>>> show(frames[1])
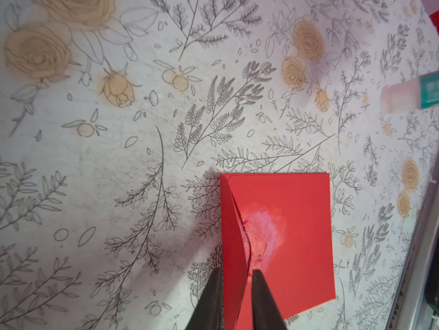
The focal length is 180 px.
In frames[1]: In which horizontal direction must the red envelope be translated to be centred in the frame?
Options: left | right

left

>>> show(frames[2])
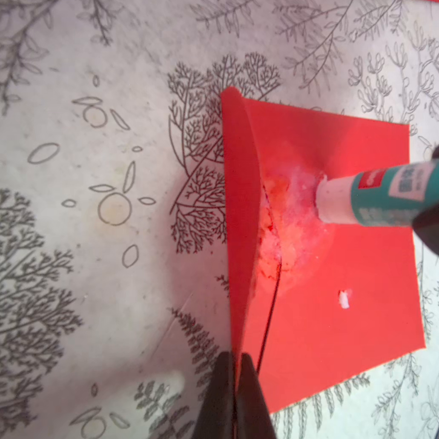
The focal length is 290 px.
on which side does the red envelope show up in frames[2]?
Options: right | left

right

